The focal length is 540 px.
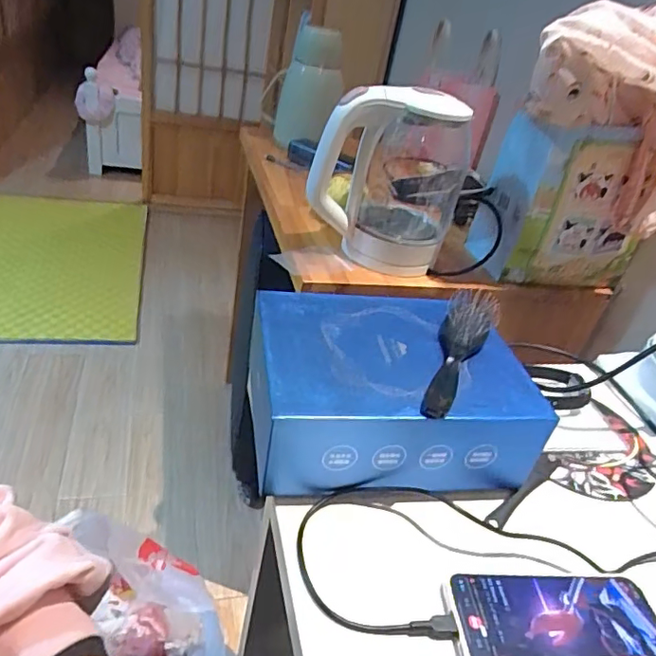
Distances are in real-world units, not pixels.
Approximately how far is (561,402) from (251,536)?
95.4 centimetres

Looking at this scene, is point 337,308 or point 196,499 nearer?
point 337,308

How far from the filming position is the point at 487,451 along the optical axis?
0.43 metres

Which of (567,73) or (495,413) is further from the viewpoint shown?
(567,73)

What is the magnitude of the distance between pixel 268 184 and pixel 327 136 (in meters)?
0.38

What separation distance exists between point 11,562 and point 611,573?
0.41 meters

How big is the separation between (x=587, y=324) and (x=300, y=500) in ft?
2.03

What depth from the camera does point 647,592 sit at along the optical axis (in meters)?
0.41

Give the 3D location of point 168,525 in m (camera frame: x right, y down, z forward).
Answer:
(-0.402, 0.497, 1.359)

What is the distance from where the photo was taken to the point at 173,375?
1.77 metres

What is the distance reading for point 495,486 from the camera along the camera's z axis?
0.46 meters

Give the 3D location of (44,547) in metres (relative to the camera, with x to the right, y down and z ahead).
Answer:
(-0.167, 0.129, 0.318)

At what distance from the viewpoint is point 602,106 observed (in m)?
0.66

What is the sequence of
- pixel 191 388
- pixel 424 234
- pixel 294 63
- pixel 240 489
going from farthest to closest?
pixel 191 388
pixel 240 489
pixel 294 63
pixel 424 234

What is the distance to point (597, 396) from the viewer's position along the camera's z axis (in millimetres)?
609

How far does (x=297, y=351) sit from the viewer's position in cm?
44.5

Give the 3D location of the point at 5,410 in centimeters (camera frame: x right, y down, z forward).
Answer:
(-92.7, 23.8, 155.1)

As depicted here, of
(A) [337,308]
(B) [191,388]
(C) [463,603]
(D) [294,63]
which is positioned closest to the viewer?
(C) [463,603]

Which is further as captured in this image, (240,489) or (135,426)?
(135,426)

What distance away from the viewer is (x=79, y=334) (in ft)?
5.98

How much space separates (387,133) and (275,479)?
50.7 centimetres

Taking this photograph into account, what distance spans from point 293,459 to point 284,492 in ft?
0.09

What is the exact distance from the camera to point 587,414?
0.58m
